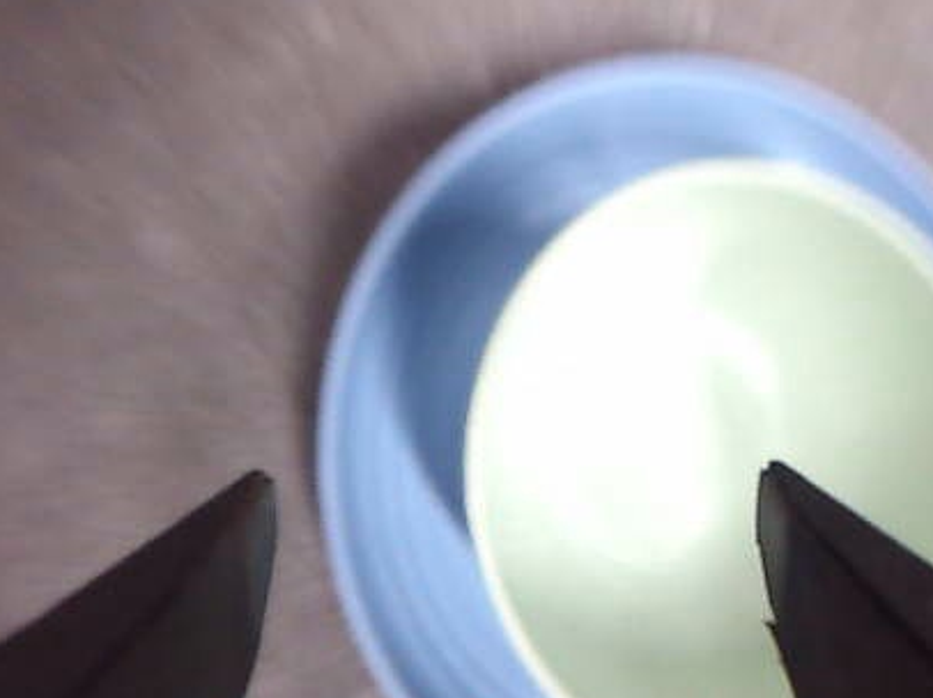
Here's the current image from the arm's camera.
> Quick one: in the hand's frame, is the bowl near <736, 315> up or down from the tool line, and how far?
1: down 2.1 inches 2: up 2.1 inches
1
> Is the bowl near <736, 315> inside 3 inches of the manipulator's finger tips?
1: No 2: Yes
1
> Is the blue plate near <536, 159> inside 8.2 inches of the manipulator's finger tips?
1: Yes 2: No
1
